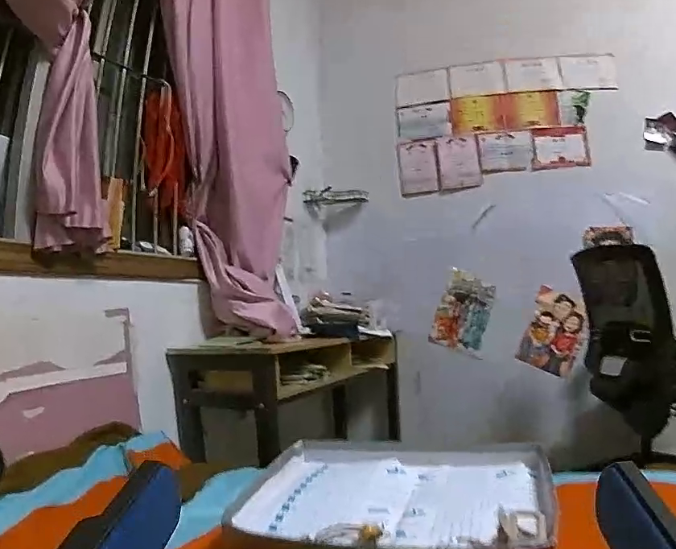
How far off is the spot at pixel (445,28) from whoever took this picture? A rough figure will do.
Roughly 2.46 m.
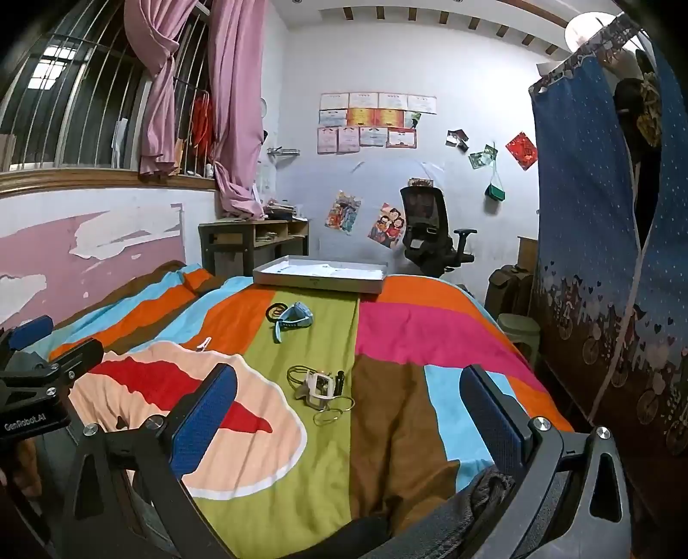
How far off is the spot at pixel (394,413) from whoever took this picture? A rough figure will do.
Roughly 0.36 m.
